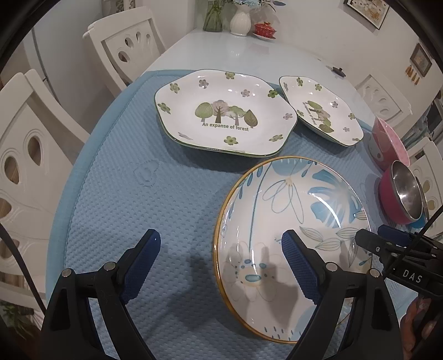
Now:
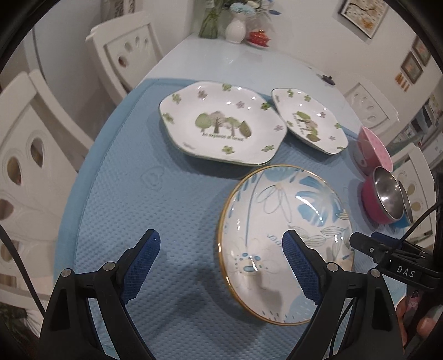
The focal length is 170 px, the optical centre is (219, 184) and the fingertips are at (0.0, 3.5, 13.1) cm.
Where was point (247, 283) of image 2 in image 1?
[249, 295]
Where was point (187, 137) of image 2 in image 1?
[185, 127]
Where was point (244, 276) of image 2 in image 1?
[246, 287]
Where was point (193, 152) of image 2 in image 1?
[190, 143]
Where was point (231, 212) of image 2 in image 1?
[231, 211]
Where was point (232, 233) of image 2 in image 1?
[232, 236]
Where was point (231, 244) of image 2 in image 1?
[230, 249]
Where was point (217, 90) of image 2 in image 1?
[219, 79]
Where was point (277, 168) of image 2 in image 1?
[286, 160]
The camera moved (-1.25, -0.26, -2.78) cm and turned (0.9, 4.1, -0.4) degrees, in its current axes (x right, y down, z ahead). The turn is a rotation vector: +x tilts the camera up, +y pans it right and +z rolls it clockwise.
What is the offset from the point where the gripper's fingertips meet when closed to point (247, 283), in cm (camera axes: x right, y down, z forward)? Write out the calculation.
Match in image 1: (249, 295)
Lens distortion: too large to triangulate
Estimated depth ≈ 15.4 cm
Right of the camera ≈ 2.9 cm
Down from the camera ≈ 10.3 cm
Offset = (right, down, depth) - fingertips = (2.9, 10.3, 15.4) - (0.0, 3.5, 13.1) = (2.9, 6.8, 2.3) cm
Between the fingers? no
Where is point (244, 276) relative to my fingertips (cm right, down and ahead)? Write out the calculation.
Match in image 1: (246, 287)
Lens distortion: too large to triangulate
Estimated depth ≈ 15.7 cm
Right of the camera ≈ 2.6 cm
Down from the camera ≈ 9.6 cm
Offset = (right, down, depth) - fingertips = (2.6, 9.6, 15.7) - (0.0, 3.5, 13.1) = (2.6, 6.1, 2.6) cm
Between the fingers? no
